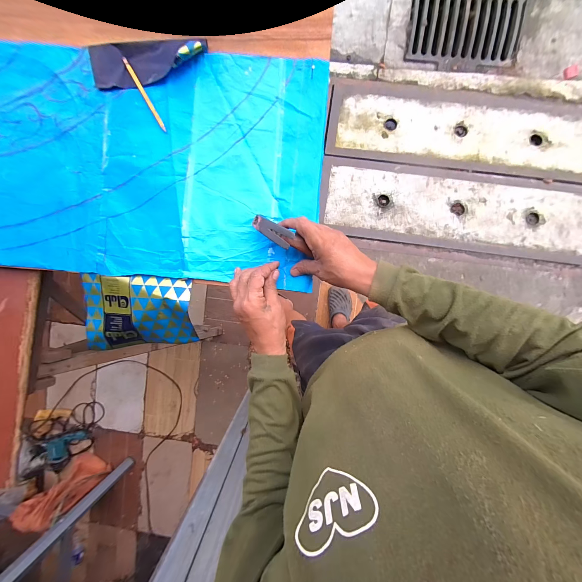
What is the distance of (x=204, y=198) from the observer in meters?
0.441

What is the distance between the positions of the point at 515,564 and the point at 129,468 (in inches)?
73.07

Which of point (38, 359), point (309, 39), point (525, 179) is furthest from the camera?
point (525, 179)

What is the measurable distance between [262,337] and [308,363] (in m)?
0.269

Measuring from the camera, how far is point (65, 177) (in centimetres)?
44.5

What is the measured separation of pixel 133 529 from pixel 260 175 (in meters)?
2.055

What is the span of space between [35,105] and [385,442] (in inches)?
29.83

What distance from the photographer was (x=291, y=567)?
17.8 cm

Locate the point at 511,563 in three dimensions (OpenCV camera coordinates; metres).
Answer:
(0.117, 0.145, 0.130)

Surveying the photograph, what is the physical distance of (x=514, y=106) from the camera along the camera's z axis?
4.367ft

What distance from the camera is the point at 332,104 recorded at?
136.1 cm

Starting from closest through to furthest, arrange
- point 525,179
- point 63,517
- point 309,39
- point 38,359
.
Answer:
point 309,39 < point 38,359 < point 63,517 < point 525,179

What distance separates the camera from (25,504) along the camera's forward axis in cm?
111.8

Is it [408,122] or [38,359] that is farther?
[408,122]

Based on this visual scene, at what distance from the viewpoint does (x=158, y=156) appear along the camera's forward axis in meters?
0.438

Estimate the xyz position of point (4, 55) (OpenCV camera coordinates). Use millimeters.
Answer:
(-513, -421, 438)

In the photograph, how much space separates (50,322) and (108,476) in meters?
0.906

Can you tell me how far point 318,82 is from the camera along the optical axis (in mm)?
428

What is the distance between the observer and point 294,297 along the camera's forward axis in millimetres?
1332

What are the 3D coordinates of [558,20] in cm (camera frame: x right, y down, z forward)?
(142.7, -144.0, 130.6)

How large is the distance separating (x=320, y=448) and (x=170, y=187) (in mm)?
468

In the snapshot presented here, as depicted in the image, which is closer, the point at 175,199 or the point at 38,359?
the point at 175,199

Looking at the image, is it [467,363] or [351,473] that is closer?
[351,473]
